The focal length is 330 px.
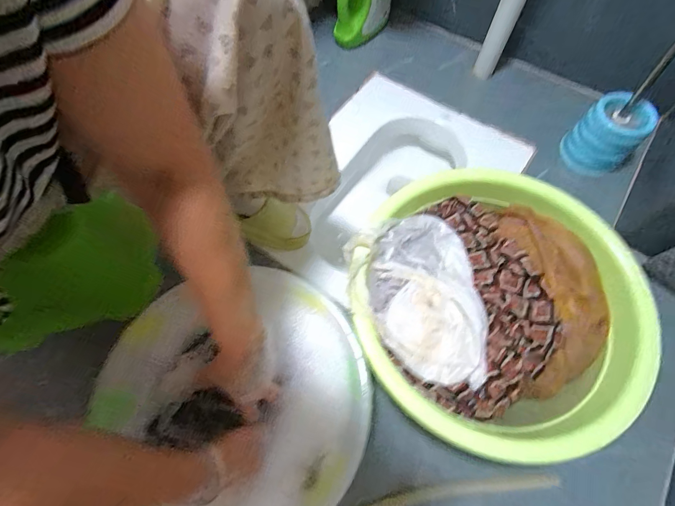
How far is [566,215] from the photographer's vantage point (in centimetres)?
49.6

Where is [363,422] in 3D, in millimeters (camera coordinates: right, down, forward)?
(35, 231, 456)

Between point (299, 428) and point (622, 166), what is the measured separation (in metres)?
0.775

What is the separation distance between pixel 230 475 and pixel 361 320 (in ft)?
0.785

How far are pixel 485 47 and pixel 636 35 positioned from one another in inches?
12.13

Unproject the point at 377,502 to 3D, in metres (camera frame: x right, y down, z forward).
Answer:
(0.058, 0.364, 0.488)

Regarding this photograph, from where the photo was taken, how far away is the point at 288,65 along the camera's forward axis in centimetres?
31.9

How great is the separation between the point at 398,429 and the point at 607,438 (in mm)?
270

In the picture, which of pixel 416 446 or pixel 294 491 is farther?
pixel 416 446

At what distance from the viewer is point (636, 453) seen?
0.530 m

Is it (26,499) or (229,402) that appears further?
(229,402)

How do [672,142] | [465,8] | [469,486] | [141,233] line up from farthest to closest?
1. [465,8]
2. [672,142]
3. [141,233]
4. [469,486]

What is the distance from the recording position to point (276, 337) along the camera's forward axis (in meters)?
0.499

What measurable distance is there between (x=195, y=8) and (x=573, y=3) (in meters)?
0.845

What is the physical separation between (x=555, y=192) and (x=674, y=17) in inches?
20.78

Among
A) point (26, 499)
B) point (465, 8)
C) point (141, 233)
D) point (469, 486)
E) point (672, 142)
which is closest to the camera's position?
point (26, 499)

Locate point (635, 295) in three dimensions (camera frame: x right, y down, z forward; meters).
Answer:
(0.401, 0.058, 0.449)

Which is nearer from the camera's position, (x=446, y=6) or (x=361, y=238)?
(x=361, y=238)

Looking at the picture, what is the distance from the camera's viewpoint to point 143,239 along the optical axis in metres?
0.558

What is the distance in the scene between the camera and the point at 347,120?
849mm

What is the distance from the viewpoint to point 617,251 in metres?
0.464

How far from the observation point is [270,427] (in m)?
0.455

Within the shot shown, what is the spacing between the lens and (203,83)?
28.6cm
